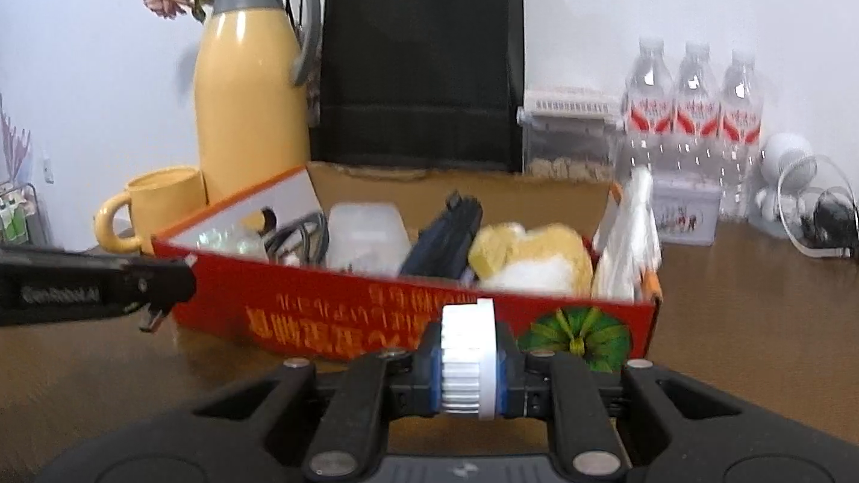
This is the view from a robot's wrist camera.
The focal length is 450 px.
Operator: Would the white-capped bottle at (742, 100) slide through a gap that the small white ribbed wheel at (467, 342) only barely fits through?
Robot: no
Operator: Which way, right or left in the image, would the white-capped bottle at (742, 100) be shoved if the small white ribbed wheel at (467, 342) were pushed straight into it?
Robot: right
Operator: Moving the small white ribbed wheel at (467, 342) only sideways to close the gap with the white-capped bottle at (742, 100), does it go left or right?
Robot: right
